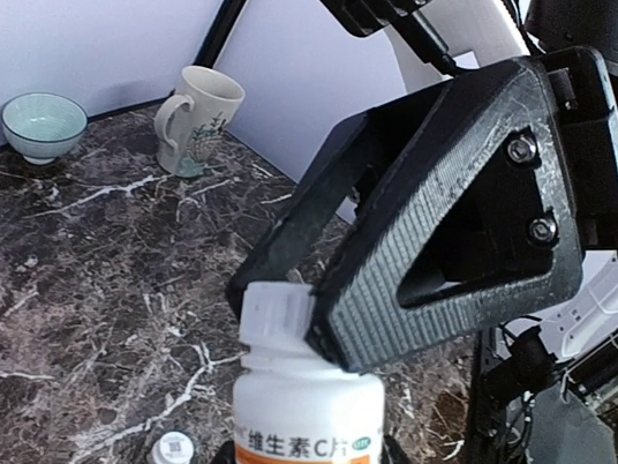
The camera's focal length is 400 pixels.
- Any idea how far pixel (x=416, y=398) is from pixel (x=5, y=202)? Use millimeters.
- 554 mm
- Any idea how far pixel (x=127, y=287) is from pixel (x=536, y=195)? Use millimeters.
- 380 mm
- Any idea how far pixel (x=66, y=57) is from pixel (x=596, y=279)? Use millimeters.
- 745 mm
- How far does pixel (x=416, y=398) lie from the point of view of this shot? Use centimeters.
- 47.2 cm
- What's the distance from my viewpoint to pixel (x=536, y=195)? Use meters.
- 0.084 m
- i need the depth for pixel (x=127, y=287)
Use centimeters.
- 37.2 cm
